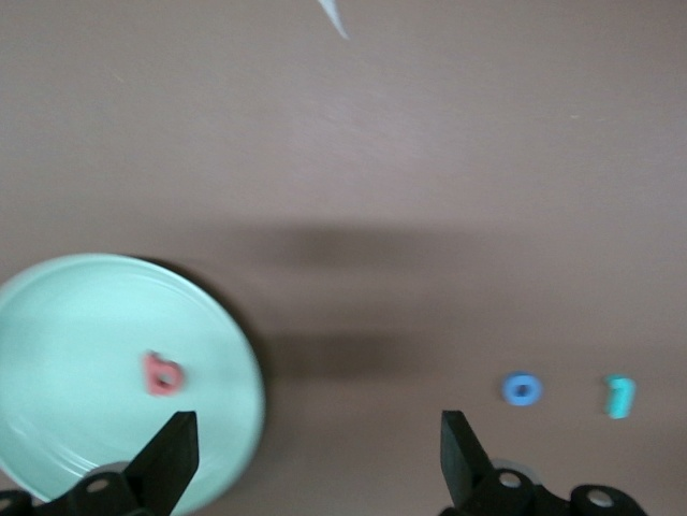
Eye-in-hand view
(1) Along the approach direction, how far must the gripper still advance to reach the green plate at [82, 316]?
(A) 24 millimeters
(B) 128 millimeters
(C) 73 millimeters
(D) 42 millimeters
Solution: B
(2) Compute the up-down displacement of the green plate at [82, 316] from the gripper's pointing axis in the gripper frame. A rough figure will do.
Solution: 13 millimeters up
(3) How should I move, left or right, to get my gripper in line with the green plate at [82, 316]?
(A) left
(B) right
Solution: A
